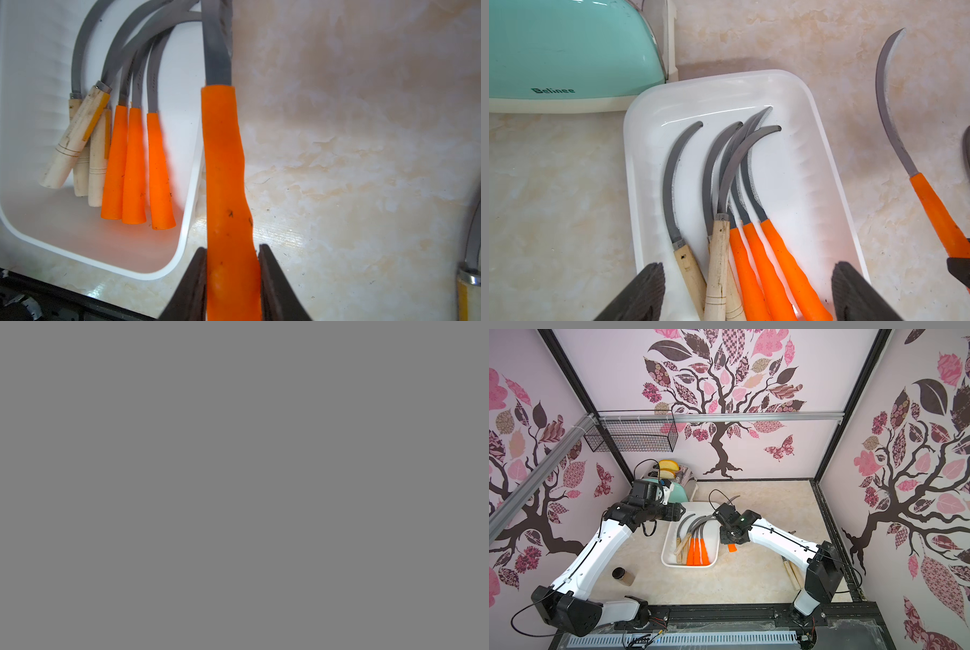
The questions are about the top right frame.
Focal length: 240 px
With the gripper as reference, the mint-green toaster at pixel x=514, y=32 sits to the left.
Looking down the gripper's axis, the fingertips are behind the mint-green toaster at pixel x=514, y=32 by 0.155 m.
